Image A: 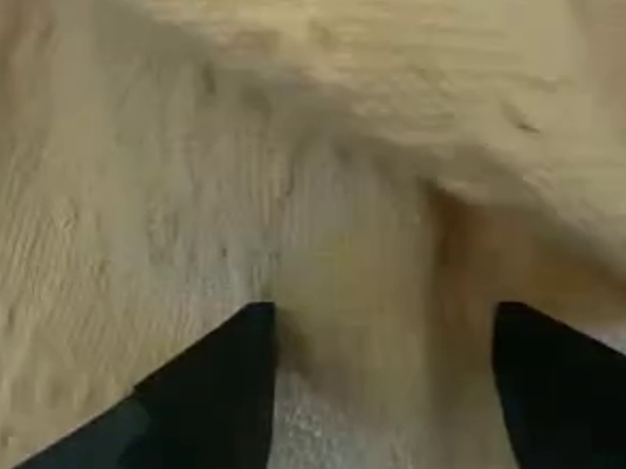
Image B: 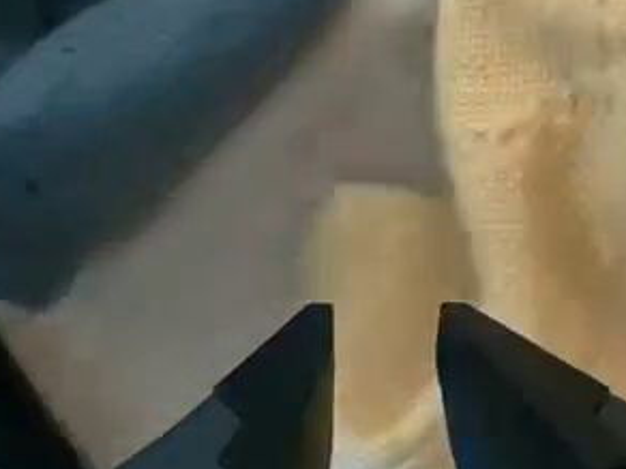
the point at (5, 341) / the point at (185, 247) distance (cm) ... 8.1
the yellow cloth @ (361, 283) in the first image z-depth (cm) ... 10.6
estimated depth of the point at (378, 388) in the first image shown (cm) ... 10.9
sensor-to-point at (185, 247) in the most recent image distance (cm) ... 20.3
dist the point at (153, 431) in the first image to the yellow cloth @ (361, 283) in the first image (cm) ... 4.7
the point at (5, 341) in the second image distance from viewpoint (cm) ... 23.5
